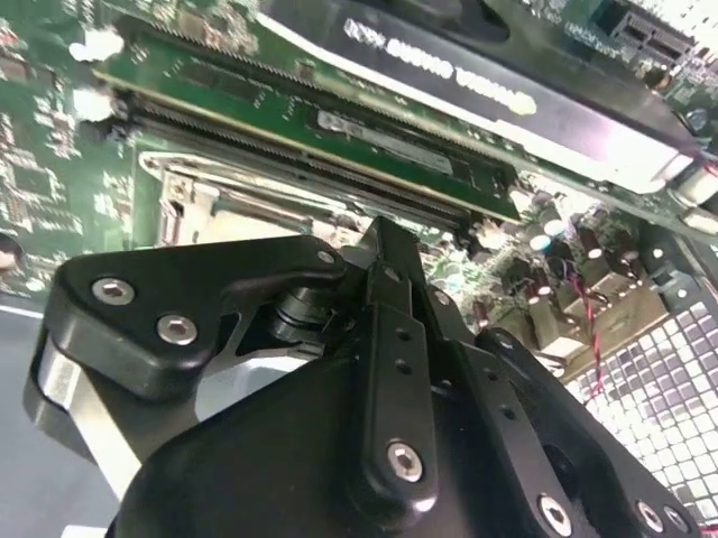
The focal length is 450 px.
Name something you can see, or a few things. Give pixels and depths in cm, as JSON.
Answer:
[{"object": "black card", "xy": [494, 67], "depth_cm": 7.6}]

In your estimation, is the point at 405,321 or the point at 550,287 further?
the point at 550,287

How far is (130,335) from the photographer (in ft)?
0.22

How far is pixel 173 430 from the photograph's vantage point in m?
0.07

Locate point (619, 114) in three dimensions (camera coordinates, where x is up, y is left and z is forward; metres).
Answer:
(0.028, -0.049, 0.082)

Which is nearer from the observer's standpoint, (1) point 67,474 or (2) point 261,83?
(2) point 261,83

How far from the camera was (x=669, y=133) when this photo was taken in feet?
0.29

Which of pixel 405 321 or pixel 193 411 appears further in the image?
pixel 405 321

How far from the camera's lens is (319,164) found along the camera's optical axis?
0.567ft

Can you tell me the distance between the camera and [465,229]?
0.19 metres

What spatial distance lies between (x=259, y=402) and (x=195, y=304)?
2.2 centimetres

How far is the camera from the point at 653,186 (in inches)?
3.66

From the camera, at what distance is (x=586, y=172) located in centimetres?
8.9

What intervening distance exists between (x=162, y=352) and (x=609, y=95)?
9.6 centimetres

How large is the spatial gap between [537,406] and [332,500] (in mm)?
63

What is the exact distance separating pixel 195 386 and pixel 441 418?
0.05 metres

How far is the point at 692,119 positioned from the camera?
15.4 centimetres

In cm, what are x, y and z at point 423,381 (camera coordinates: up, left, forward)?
(-2.2, -1.2, 8.3)
